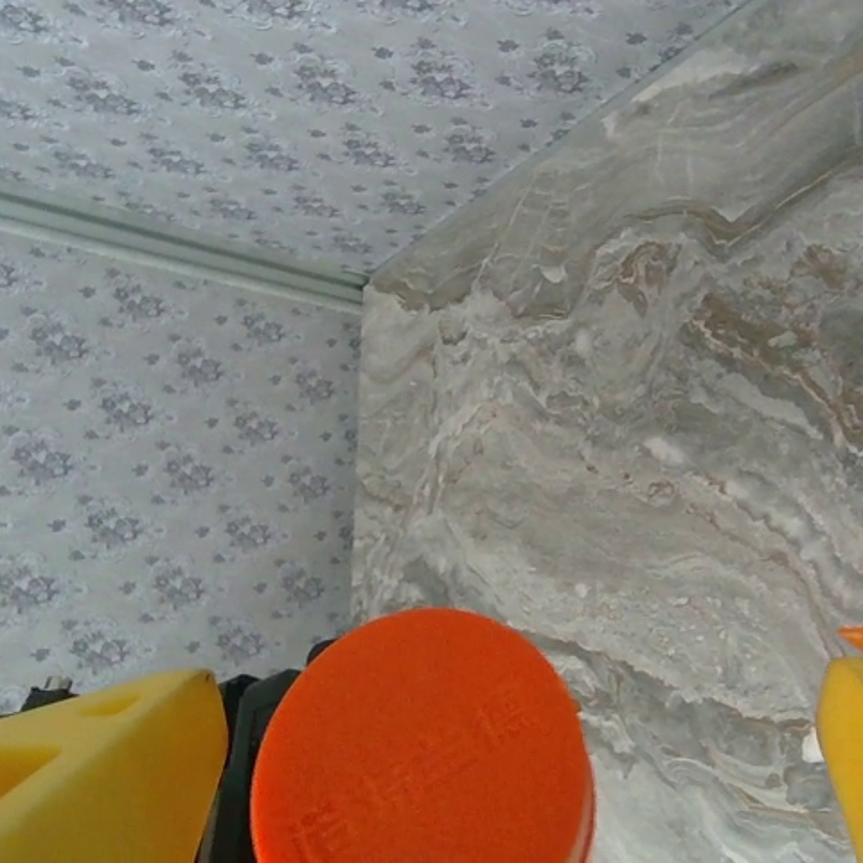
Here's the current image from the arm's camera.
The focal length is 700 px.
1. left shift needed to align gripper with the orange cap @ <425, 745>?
yep
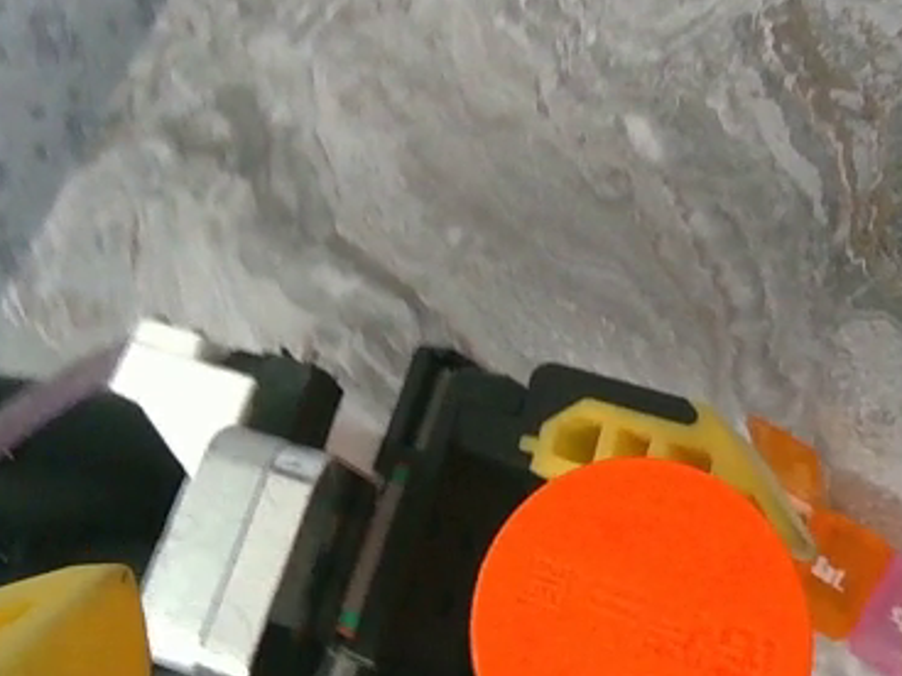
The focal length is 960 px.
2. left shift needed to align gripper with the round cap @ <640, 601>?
nope
